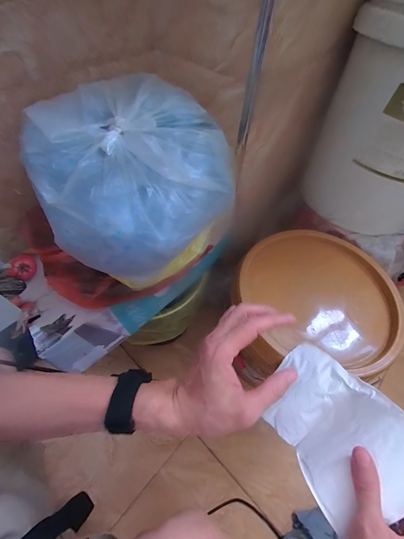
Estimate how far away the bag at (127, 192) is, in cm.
29.6
